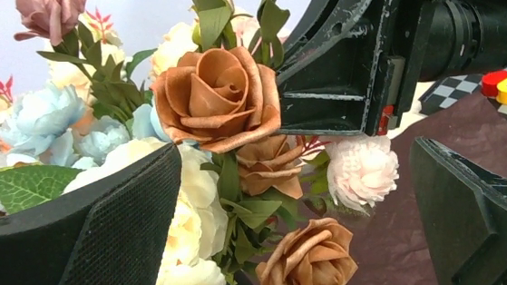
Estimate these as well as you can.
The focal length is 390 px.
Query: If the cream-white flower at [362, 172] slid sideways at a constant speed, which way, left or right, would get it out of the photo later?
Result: left
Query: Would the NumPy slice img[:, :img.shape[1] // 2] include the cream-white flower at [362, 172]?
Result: no
